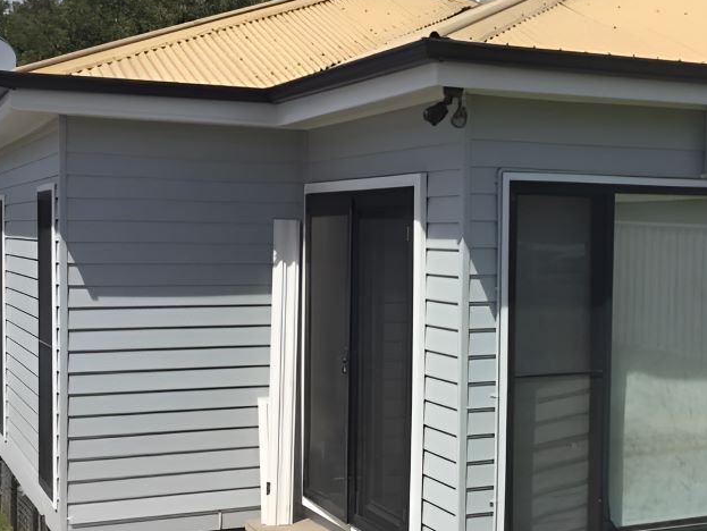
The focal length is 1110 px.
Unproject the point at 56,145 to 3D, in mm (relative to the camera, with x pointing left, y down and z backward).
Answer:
(1827, -736, -6996)

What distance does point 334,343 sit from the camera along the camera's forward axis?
6658 millimetres

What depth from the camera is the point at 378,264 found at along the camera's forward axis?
20.1 feet

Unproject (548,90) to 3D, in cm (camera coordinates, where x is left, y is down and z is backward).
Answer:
(-91, -81, -512)

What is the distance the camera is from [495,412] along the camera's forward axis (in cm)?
529

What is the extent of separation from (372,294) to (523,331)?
110 cm

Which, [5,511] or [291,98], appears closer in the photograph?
[291,98]

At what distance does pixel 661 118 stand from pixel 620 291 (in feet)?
3.01

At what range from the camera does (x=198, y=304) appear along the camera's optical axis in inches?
279

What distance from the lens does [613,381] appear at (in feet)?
18.6

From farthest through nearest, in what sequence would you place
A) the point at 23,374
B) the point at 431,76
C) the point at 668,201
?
the point at 23,374
the point at 668,201
the point at 431,76

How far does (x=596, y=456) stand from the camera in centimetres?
551

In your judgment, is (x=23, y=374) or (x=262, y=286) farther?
(x=23, y=374)

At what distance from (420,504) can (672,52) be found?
2.64 metres

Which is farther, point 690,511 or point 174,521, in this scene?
point 174,521

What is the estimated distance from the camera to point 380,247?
6110mm

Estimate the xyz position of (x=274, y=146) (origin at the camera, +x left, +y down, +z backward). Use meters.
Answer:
(0.50, -0.76, -7.18)

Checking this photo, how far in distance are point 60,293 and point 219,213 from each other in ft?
3.56

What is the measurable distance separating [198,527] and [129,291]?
61.9 inches

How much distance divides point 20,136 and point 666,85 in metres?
5.02

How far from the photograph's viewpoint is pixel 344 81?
5.74m

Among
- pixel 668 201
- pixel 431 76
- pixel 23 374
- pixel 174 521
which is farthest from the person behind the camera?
pixel 23 374

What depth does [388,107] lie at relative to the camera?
227 inches
